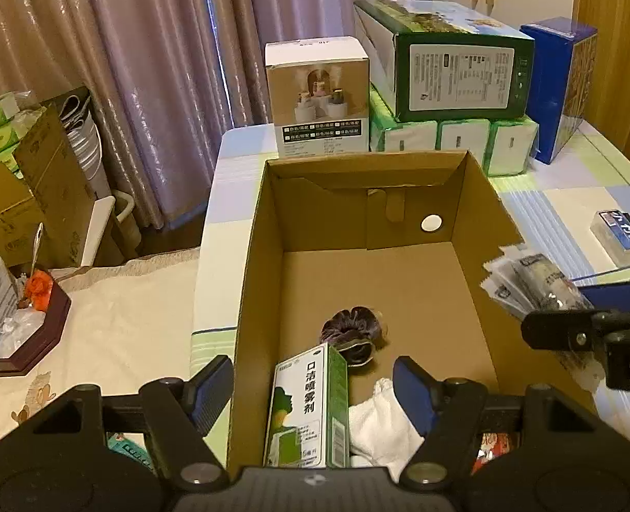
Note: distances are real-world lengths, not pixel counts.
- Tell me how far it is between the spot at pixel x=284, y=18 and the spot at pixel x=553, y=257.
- That's roughly 126.9 centimetres.
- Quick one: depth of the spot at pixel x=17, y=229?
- Roughly 79.8 centimetres.
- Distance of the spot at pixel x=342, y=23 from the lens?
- Around 126.5 centimetres.
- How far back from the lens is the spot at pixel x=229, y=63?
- Around 130.9 centimetres.
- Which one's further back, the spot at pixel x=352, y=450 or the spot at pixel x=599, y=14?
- The spot at pixel x=599, y=14 is deeper.
